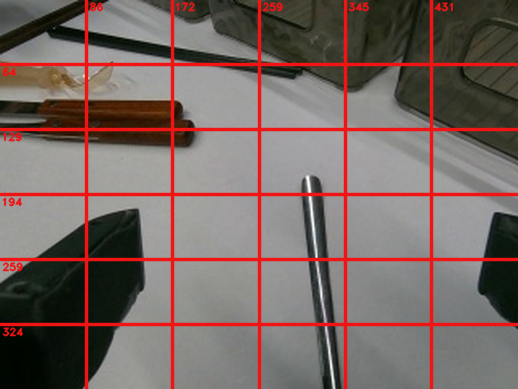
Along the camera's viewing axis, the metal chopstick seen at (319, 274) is 5.8 inches out.
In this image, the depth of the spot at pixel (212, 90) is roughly 9.5 inches.
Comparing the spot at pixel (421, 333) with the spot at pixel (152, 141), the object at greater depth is the spot at pixel (152, 141).
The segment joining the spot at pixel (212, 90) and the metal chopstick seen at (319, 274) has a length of 6.0 inches.
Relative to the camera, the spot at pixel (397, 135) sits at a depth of 7.6 inches.
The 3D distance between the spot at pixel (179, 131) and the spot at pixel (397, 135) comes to 4.9 inches.
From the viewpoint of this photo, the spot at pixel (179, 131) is 8.1 inches away.
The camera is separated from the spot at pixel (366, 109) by 8.3 inches.
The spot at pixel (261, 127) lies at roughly 8.3 inches from the camera.
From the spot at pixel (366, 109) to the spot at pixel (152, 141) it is 5.1 inches.
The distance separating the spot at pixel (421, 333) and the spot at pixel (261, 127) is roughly 5.4 inches.
